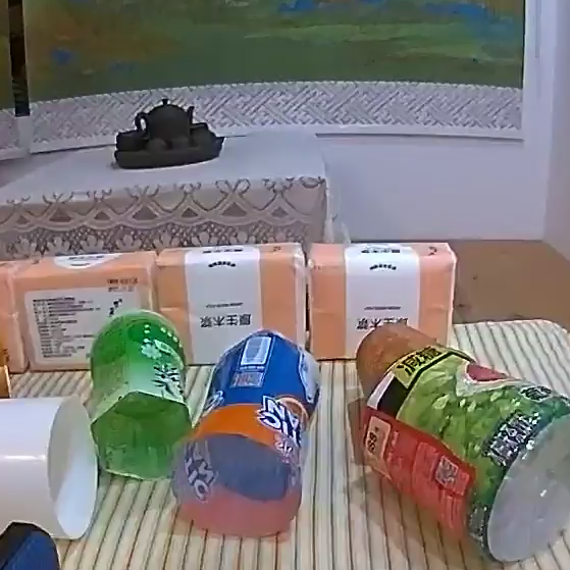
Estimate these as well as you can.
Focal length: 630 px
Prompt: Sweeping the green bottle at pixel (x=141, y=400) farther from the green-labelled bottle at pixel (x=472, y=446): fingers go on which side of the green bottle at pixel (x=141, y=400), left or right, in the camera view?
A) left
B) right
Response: B) right

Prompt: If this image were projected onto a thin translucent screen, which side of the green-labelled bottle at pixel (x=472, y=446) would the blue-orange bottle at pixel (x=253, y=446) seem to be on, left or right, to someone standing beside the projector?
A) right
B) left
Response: B) left

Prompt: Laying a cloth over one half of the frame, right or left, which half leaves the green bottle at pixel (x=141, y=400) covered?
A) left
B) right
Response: A) left

